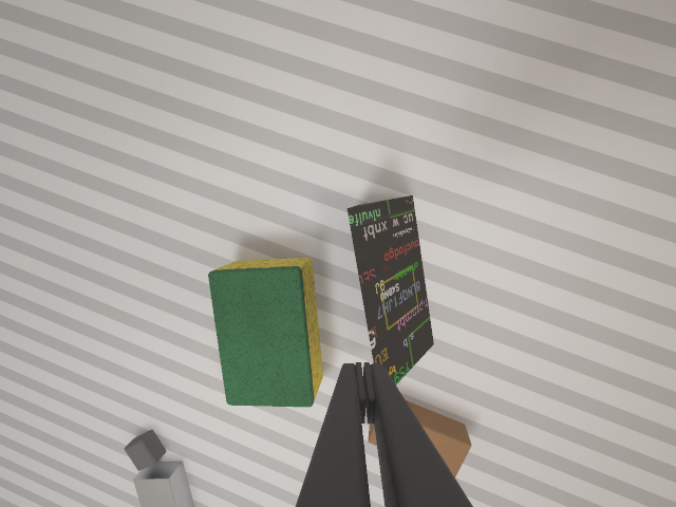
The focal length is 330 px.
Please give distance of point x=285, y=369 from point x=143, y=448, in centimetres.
17.4
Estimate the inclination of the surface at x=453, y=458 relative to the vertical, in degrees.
90
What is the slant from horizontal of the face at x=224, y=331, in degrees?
0
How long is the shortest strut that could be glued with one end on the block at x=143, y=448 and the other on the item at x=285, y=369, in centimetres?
11.4
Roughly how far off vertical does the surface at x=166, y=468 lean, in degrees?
0
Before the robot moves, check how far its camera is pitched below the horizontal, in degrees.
77
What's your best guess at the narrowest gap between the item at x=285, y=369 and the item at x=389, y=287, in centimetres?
4.2
